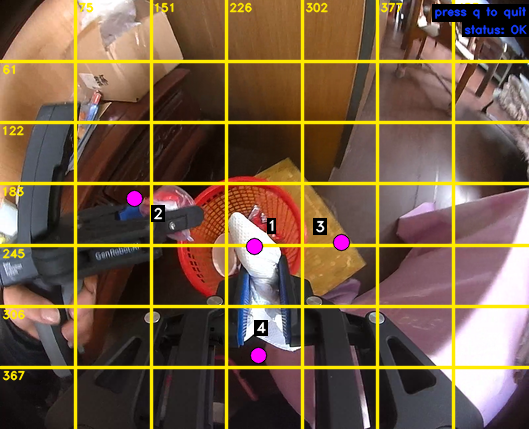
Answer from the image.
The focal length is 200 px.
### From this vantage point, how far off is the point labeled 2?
~45.1 cm.

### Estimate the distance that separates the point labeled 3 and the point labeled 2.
~53.7 cm.

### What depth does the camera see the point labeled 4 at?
~54.0 cm.

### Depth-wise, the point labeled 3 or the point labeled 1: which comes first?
The point labeled 1.

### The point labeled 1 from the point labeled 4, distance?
~62.3 cm.

